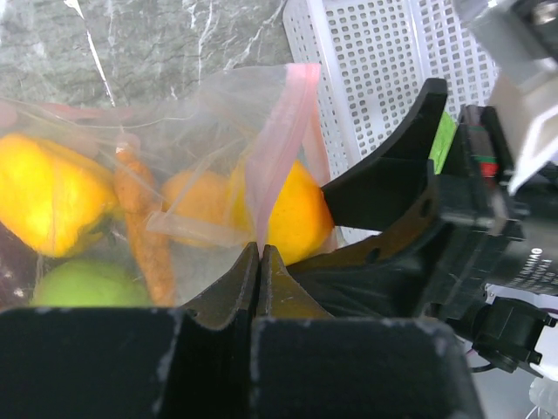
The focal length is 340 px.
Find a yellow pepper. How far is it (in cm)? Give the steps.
Pixel: (57, 194)
Edge pixels: (25, 242), (69, 149)
Size in the image = √((69 - 25)² + (242 - 149)²) = 103 px
Actual size ≈ 7.8 cm
Depth = focal length × actual size / size in the image = 340 × 7.8 / 103 = 25.7 cm
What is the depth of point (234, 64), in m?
0.340
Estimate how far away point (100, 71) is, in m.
0.288
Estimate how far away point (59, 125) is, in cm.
27.9
